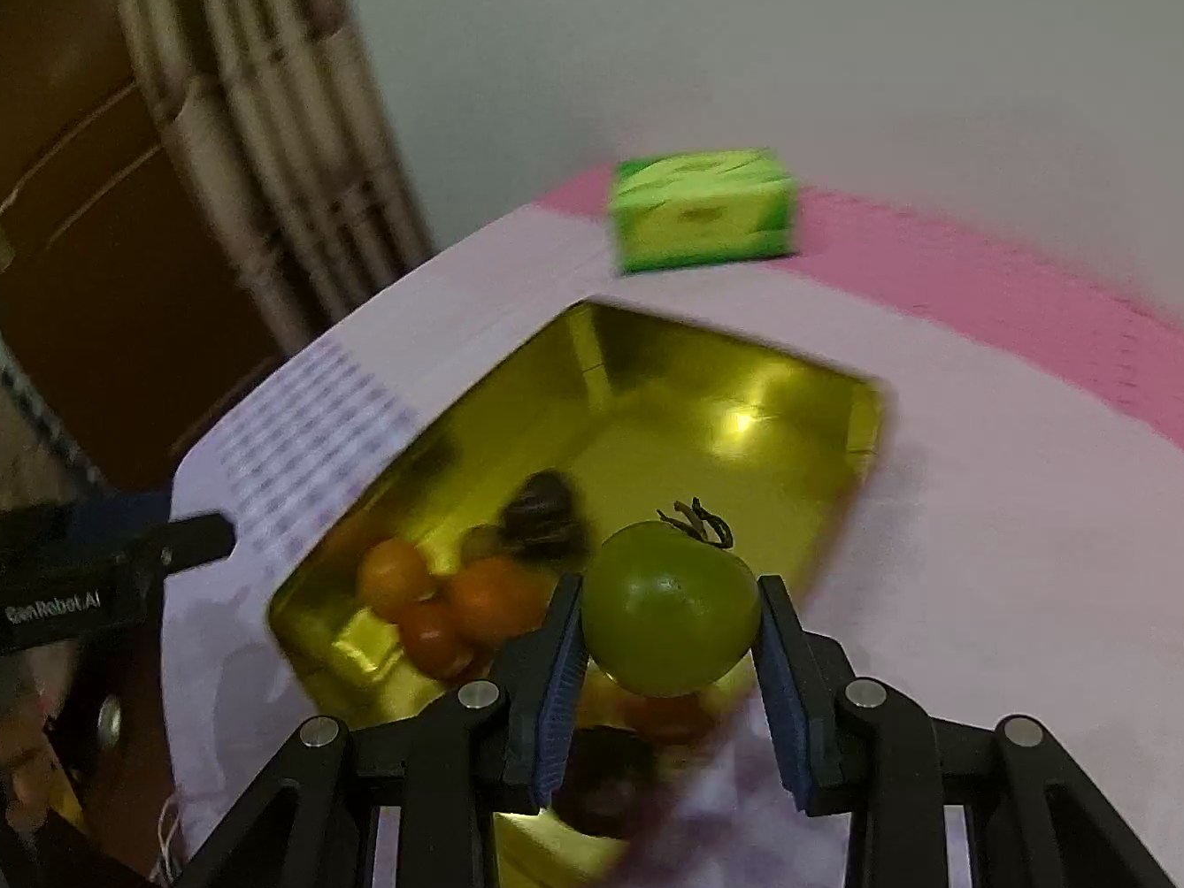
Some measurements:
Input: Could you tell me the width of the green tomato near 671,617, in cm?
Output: About 3.6 cm.
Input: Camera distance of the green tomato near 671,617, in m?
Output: About 0.096 m.
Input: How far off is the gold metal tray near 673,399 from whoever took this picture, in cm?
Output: About 29.3 cm.
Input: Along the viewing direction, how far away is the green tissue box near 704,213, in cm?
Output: About 35.6 cm.
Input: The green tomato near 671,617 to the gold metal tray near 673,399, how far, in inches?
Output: About 8.1 in.
